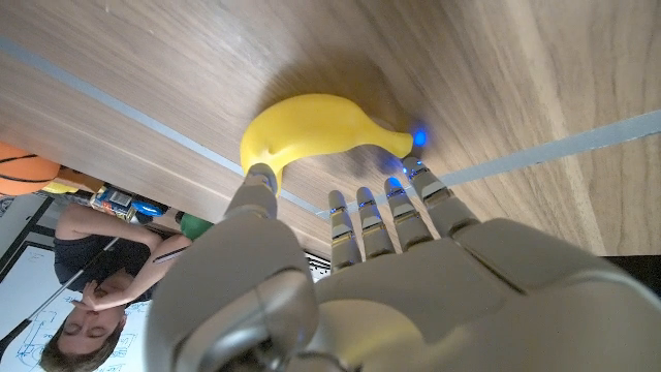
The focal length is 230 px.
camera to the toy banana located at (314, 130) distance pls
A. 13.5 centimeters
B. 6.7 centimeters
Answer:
A
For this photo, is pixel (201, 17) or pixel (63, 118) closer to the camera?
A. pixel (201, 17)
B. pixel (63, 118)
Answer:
A
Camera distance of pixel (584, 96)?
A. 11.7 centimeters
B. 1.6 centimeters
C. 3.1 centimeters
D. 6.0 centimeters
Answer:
A
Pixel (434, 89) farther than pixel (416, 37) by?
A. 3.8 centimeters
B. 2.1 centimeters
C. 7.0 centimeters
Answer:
B
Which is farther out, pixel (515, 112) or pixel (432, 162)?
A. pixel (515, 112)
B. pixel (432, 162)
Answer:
B
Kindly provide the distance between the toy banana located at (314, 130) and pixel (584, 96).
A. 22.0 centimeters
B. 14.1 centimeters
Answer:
B
